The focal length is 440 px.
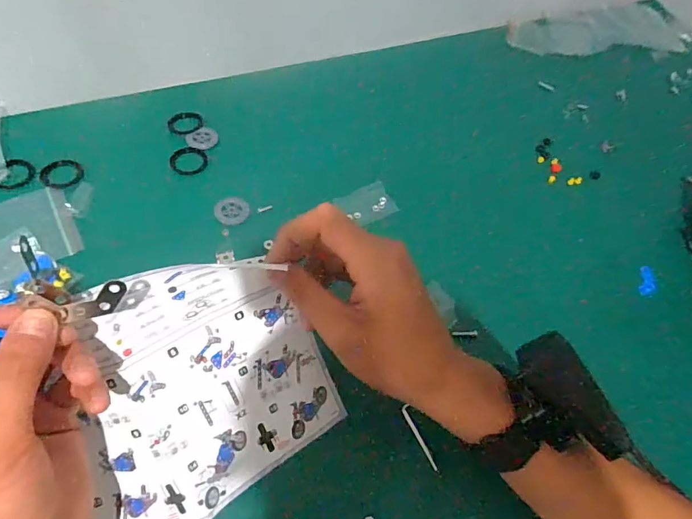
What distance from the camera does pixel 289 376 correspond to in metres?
0.311

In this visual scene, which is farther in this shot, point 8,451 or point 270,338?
point 270,338

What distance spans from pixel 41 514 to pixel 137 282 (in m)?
0.114

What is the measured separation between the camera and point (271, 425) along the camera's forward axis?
30.5 centimetres

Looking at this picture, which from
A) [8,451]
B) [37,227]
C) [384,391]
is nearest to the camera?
[8,451]

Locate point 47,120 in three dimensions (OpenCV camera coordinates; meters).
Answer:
(-0.320, -0.148, 0.457)

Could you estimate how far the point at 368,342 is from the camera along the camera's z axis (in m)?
0.265

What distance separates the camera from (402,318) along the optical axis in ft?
0.848

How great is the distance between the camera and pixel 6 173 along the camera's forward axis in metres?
0.413

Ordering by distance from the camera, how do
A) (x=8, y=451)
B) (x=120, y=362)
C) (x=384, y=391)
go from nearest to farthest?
(x=8, y=451) < (x=120, y=362) < (x=384, y=391)

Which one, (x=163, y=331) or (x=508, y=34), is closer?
(x=163, y=331)

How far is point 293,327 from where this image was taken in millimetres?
306

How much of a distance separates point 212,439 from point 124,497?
64 millimetres

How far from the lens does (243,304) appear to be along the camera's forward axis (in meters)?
0.283

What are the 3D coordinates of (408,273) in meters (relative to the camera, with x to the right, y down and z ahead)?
(0.036, 0.008, 0.255)

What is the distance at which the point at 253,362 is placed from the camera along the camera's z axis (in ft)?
0.963

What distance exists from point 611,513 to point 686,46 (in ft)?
2.231

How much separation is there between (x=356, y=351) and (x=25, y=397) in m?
0.167

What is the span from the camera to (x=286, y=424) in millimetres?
311

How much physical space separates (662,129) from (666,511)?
476 mm

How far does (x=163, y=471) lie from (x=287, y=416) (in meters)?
0.085

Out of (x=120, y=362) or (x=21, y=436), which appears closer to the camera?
(x=21, y=436)

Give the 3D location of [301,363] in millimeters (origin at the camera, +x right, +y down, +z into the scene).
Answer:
(-32, 75, 314)
